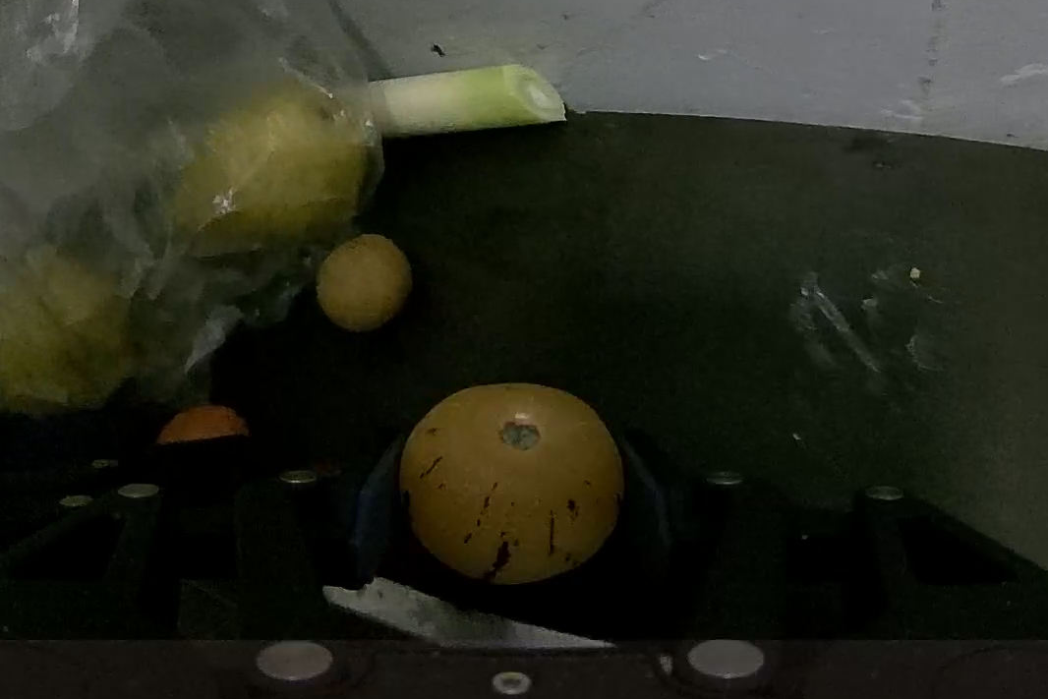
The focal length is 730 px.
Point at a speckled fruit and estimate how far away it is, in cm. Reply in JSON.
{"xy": [512, 484], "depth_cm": 11.7}
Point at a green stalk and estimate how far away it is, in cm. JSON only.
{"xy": [474, 97], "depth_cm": 23.5}
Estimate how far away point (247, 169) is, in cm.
20.0
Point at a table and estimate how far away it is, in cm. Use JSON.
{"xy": [798, 233], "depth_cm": 19.0}
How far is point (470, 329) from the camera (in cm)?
20.7
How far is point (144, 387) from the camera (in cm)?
22.1
